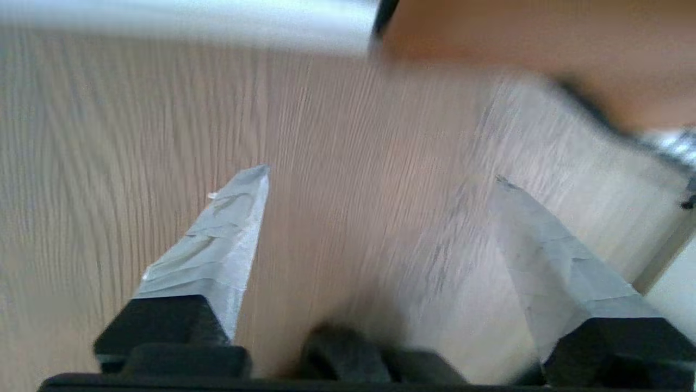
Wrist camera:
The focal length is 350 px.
Prompt: Is it the point at (283, 158) or the point at (95, 105) that's farther from the camera?
Response: The point at (283, 158).

Prompt: distance the point at (283, 158) and the point at (114, 231)
Response: About 13.7 cm.

Prompt: Checking: how far is the point at (95, 105) from the point at (326, 284)?
Response: About 29.3 cm.

Prompt: Is distance camera to the point at (64, 172) smaller than 10 cm? (Y/N)
Response: N.

Prompt: Checking: how far is the point at (40, 292) from my camera right now?
Response: About 24.4 cm.

Prompt: Check which of the point at (326, 284) and the point at (114, 231) is farther from the camera.
Response: The point at (326, 284).

Prompt: How far from the camera would you say the point at (199, 91) is?
Response: About 24.2 cm.

